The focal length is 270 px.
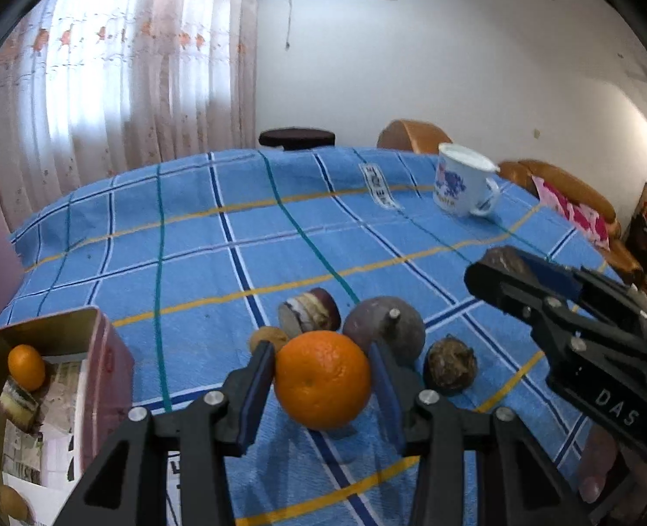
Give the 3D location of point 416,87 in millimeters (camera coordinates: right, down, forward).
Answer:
(832, -1598, 1916)

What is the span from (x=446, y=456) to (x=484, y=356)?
0.495 ft

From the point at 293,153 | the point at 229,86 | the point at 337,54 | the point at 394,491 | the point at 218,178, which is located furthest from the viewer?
the point at 337,54

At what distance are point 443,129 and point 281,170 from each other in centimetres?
239.9

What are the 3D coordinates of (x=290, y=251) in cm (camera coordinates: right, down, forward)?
(-3.2, -1.1, 25.8)

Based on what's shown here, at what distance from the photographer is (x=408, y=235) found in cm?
30.3

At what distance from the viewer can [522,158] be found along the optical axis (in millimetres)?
2062

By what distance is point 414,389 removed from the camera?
79 mm

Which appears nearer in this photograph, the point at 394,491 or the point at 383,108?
the point at 394,491

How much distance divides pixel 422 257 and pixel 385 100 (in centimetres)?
234.4

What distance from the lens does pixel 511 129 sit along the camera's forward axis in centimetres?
192.8

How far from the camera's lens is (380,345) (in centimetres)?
10.8

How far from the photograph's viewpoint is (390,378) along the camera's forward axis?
8.6 cm

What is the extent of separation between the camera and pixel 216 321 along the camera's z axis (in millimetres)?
179

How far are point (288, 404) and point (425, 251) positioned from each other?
226 mm

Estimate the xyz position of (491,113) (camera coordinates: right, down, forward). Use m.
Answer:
(1.629, -1.482, 1.895)

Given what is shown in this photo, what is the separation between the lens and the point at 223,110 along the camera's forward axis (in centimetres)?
166.4

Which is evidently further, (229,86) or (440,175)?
(229,86)

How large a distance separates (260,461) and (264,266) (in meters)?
0.165

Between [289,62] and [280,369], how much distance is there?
2.604 metres

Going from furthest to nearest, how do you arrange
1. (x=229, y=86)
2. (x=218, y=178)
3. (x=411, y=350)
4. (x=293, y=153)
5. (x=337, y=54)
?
(x=337, y=54) → (x=229, y=86) → (x=293, y=153) → (x=218, y=178) → (x=411, y=350)

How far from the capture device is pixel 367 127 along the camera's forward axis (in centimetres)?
220.4

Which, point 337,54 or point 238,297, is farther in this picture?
point 337,54
